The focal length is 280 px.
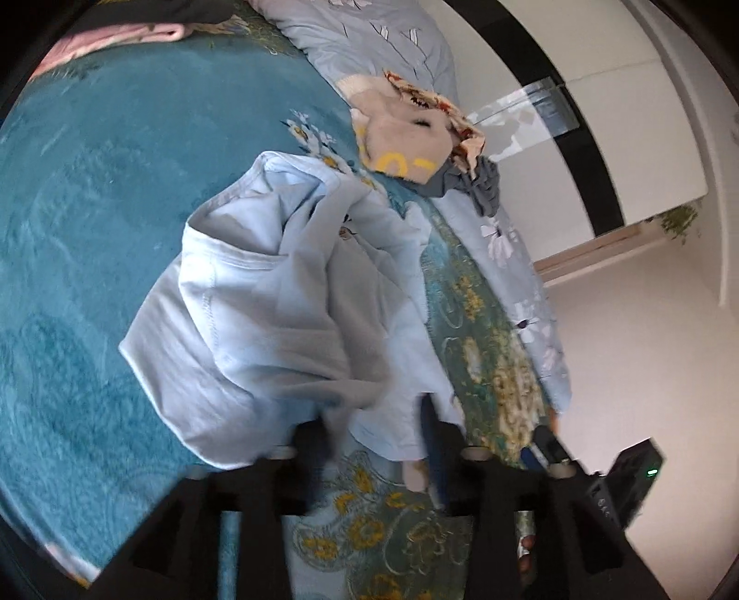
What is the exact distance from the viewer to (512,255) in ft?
2.586

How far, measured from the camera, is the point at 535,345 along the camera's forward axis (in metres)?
0.790

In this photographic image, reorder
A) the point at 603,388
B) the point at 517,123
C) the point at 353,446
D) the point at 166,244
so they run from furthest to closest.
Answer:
the point at 603,388, the point at 517,123, the point at 353,446, the point at 166,244

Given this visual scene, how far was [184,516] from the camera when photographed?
47 mm

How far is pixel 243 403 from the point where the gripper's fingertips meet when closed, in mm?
82

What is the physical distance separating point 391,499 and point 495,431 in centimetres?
30.4

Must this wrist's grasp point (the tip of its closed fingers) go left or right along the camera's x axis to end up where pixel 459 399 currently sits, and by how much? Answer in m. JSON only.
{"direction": "right", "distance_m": 0.126}

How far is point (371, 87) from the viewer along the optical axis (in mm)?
461

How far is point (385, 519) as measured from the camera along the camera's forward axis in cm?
22.3

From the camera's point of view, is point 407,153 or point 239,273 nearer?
point 239,273

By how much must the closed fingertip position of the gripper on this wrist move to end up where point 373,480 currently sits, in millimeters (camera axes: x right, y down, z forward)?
(0, 107, 101)

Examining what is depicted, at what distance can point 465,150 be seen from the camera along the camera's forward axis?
52.3 cm

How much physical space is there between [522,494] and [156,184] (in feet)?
0.948

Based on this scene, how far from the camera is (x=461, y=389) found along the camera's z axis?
1.335 ft

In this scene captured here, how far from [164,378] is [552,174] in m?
1.989

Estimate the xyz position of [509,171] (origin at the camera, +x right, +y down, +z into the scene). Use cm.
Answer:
(84.7, -95.4, 144.1)

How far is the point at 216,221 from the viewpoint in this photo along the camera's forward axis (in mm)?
176

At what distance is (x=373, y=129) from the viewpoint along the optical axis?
0.389 metres

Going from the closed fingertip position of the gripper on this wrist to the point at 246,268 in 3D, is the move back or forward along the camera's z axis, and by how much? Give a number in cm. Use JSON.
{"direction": "forward", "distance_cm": 2.3}

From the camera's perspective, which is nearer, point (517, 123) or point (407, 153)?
point (407, 153)

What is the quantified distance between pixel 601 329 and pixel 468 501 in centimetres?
305.7

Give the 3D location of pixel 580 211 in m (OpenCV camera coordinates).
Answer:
(1.367, -0.749, 1.406)

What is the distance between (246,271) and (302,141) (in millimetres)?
276

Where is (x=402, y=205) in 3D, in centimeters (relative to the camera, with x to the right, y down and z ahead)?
(5.1, -21.0, 46.8)

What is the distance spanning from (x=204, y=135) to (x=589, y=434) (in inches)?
102.78

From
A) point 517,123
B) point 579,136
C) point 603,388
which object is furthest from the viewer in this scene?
point 579,136

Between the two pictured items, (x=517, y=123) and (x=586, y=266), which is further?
(x=586, y=266)
